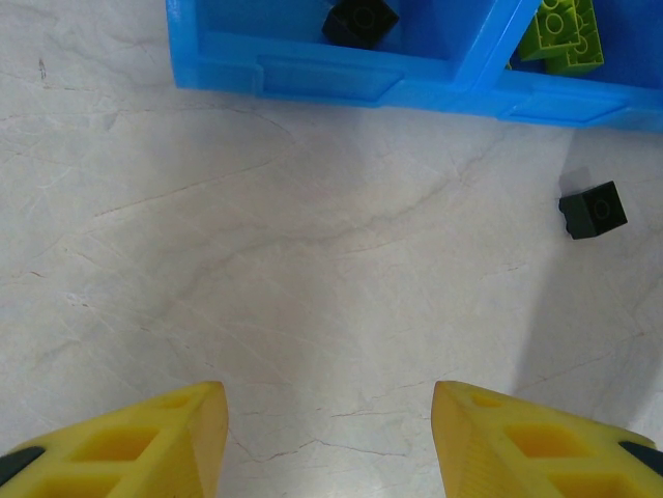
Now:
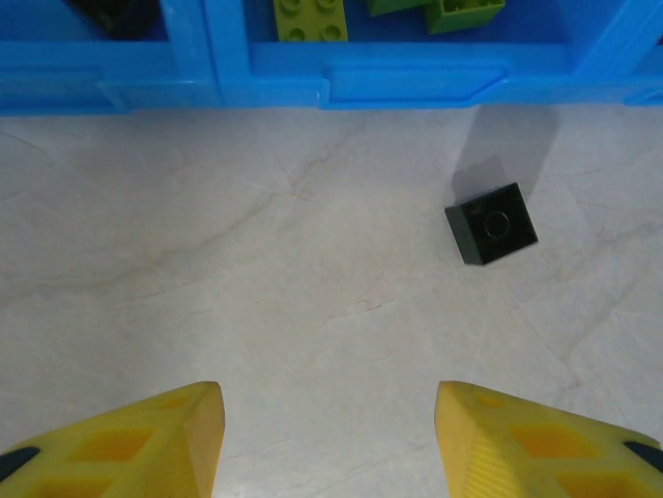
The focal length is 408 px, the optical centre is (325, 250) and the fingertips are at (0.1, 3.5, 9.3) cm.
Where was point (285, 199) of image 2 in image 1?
[455, 184]
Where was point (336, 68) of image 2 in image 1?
[536, 90]
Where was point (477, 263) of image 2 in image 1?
[588, 236]
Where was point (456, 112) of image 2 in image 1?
[561, 133]
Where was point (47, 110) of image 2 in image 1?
[321, 100]
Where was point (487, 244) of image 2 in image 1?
[596, 222]
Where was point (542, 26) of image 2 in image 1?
[642, 77]
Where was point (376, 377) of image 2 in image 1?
[515, 322]
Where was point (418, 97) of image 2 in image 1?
[560, 117]
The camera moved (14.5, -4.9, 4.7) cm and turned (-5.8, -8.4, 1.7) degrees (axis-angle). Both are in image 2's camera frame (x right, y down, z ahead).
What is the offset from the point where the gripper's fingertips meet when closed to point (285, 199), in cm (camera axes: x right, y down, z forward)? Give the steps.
Match in image 1: (455, 184)
Lens distortion: small
Corrected for the turn = (455, 184) rotated by (5.8, 8.4, -1.7) degrees = (526, 130)
Disparity in x = 526 - 285 = 241 px
Pixels from centre = 526 - 325 = 201 px
Depth = (focal length · move right - pixels from centre · move ahead) / disparity = (408 · 14.5 - 201 · 4.7) / 241 = (5916 - 944.7) / 241 = 4971.3 / 241 = 20.6 cm
Right of the camera = (x - centre x) · depth / focal length = (285 - 325) · 20.6 / 408 = -2.0 cm
Down from the camera = (y - centre y) · depth / focal length = (199 - 250) · 20.6 / 408 = -2.6 cm
From the fingertips = (right, down, depth) - fingertips = (-2.0, -2.6, 20.6) - (0.1, 3.5, 9.3) = (-2.1, -6.1, 11.3) cm
Between the fingers? no
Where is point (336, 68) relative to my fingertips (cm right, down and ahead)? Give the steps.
Match in image 1: (536, 90)
Lens distortion: small
Corrected for the turn = (536, 90) rotated by (5.8, 8.4, -1.7) degrees = (626, 13)
Disparity in x = 626 - 336 = 290 px
Pixels from centre = 626 - 325 = 301 px
Depth = (focal length · move right - pixels from centre · move ahead) / disparity = (408 · 14.5 - 301 · 4.7) / 290 = (5916 - 1414.7) / 290 = 4501.3 / 290 = 15.5 cm
Right of the camera = (x - centre x) · depth / focal length = (336 - 325) · 15.5 / 408 = 0.4 cm
Down from the camera = (y - centre y) · depth / focal length = (68 - 250) · 15.5 / 408 = -6.9 cm
From the fingertips = (right, down, depth) - fingertips = (0.4, -6.9, 15.5) - (0.1, 3.5, 9.3) = (0.3, -10.4, 6.2) cm
Between the fingers? no
